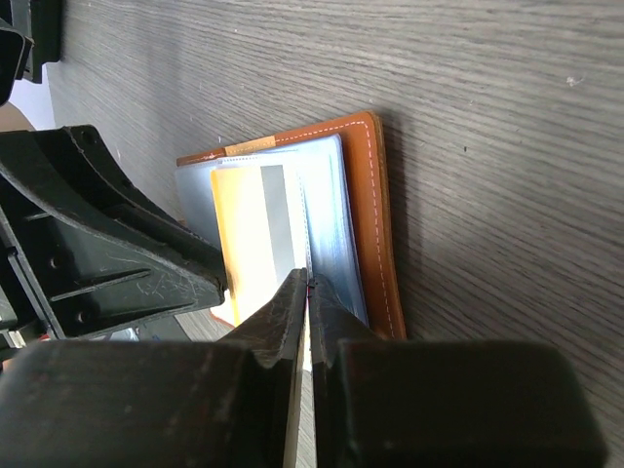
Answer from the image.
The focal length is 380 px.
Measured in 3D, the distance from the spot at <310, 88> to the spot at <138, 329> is 0.35 meters.
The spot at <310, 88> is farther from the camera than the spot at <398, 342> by 0.11 meters.
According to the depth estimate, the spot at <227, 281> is 0.19 meters from the camera.
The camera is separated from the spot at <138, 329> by 0.40 meters.
